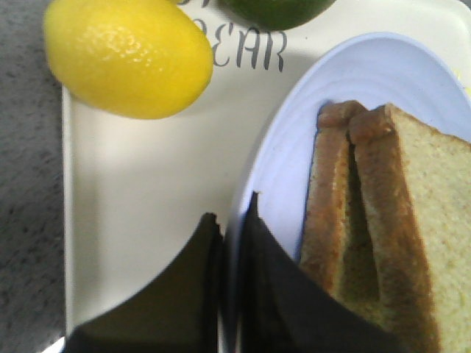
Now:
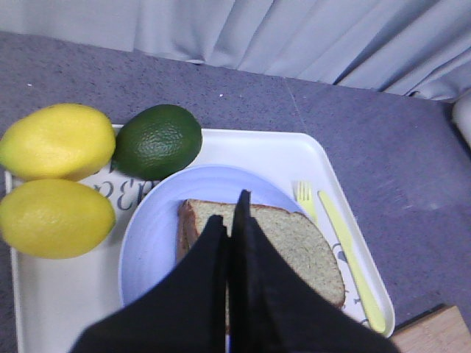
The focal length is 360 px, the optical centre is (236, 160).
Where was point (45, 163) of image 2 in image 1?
out of view
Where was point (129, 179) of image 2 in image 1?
[227, 22]
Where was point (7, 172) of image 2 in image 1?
out of view
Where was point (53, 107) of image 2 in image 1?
out of view
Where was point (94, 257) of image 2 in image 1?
[177, 125]
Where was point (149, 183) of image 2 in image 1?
[254, 34]
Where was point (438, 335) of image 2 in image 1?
out of view
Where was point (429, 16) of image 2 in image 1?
out of view
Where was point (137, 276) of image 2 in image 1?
[231, 161]
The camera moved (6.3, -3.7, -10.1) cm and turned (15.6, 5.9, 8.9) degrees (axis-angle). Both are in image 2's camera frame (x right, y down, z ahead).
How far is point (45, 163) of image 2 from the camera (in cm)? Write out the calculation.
Same point in image 1: out of view, so can't triangulate
Depth by eye ~ 25.8 cm
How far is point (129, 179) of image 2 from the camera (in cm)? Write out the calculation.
Same point in image 1: (227, 22)
Lens distortion: small
Corrected for the turn = (227, 22) rotated by (-15.6, -5.9, -8.9) degrees = (178, 131)
Shift in x = 178 - 129 = 49 px
Pixels from centre = 178 - 236 = -58 px
Depth = (focal length * move right - pixels from centre * move ahead) / shift = (360 * 6.3 - (-58) * (-10.1)) / 49 = (2268 - 585.8) / 49 = 1682.2 / 49 = 34.3 cm
